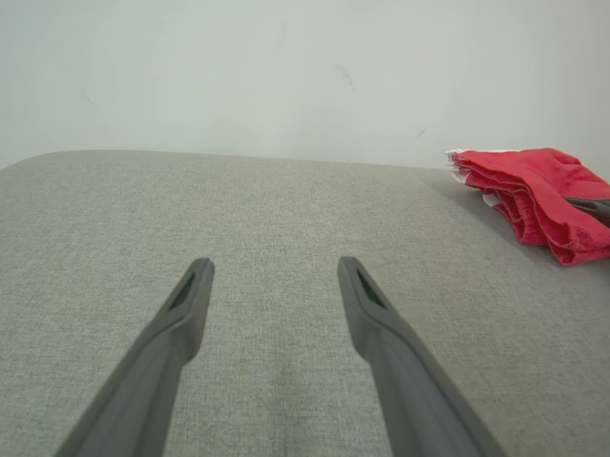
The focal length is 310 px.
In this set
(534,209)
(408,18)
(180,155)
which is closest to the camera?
(534,209)

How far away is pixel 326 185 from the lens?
0.343 m

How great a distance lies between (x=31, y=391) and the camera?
0.133 m

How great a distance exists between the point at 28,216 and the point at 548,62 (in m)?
0.788

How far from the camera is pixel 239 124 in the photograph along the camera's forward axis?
562 millimetres

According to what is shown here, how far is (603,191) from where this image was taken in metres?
0.300

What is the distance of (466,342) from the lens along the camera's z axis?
0.193 metres

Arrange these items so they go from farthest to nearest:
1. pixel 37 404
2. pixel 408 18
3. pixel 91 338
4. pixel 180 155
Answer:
pixel 408 18
pixel 180 155
pixel 91 338
pixel 37 404

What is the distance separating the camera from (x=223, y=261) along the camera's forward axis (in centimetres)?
21.8

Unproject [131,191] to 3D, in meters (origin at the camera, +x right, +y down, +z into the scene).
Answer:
(-0.168, -0.037, 0.287)

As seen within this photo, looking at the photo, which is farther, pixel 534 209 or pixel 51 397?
pixel 534 209

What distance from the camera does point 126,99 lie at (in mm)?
512

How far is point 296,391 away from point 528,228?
241mm

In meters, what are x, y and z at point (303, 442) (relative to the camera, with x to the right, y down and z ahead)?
(0.000, 0.099, 0.138)

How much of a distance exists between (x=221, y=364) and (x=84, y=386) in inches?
2.71

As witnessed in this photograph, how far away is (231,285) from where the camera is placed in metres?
0.201

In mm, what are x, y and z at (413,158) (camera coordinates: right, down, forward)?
(212, -136, 643)

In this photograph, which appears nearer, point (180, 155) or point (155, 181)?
point (155, 181)

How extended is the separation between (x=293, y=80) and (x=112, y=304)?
477 mm

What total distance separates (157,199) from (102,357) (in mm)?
161

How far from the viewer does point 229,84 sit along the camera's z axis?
525 millimetres

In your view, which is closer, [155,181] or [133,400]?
[133,400]

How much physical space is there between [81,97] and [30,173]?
0.257 m
